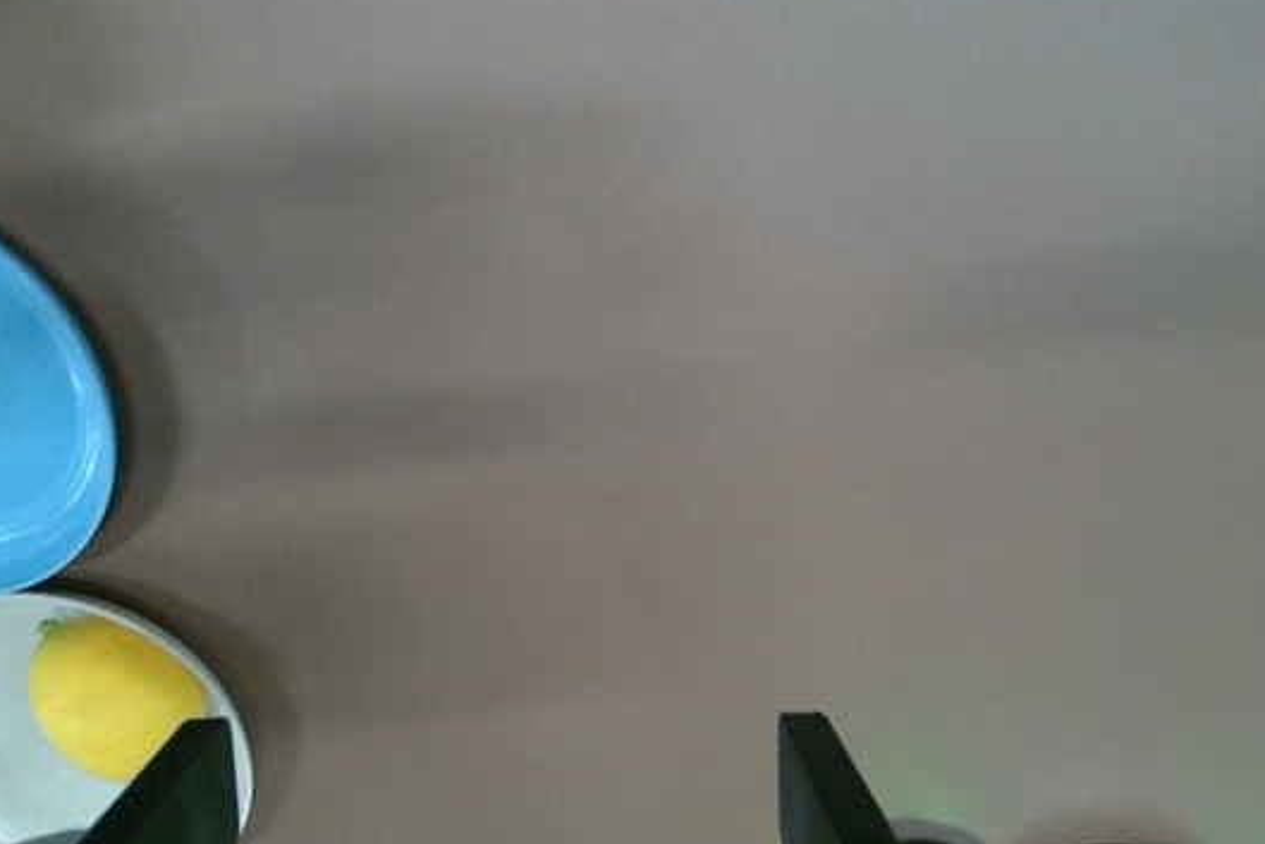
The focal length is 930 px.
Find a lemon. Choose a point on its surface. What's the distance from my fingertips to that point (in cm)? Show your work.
Where the fingertips would meet: at (509, 728), depth ≈ 16.4 cm
Lemon: at (111, 696), depth ≈ 41.5 cm
Forward = object depth - fingertip depth = 41.5 - 16.4 = 25.1 cm
Right of the fingertips ≈ -19.7 cm
Down from the fingertips ≈ 7.9 cm
Straight-line distance = √(forward² + right² + down²) = √(25.1² + (-19.7)² + 7.9²) = 32.9 cm
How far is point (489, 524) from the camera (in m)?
0.419
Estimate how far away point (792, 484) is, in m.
0.399
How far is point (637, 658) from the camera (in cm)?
44.6
